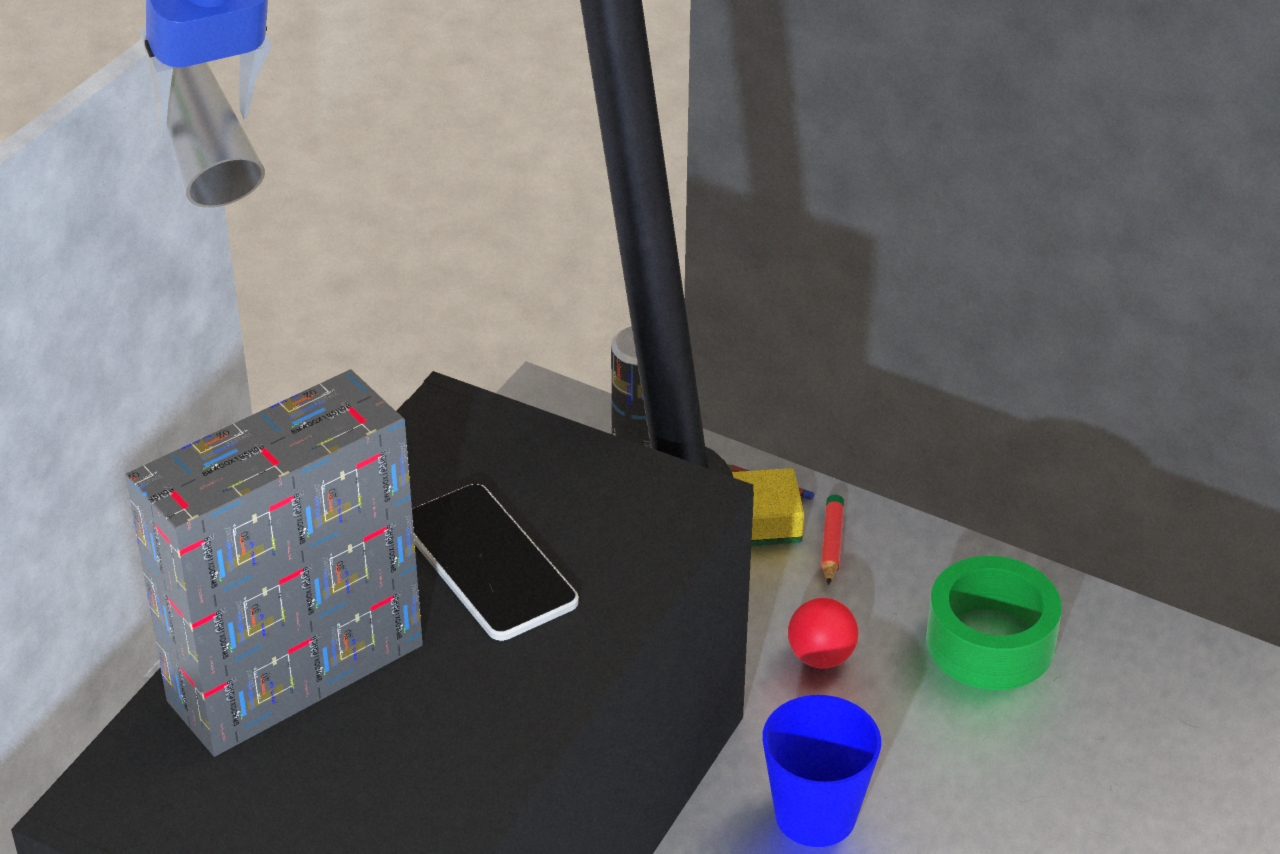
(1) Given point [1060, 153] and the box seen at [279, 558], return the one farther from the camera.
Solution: point [1060, 153]
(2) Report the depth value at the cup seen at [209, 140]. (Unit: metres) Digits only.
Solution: 1.94
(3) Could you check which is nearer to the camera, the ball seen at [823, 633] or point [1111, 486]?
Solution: ball seen at [823, 633]
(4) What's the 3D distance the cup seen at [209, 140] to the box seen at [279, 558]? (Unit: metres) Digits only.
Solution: 0.54
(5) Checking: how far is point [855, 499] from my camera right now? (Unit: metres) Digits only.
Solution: 2.12
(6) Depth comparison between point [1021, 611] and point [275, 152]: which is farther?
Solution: point [275, 152]
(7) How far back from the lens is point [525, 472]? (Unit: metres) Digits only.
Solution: 1.79
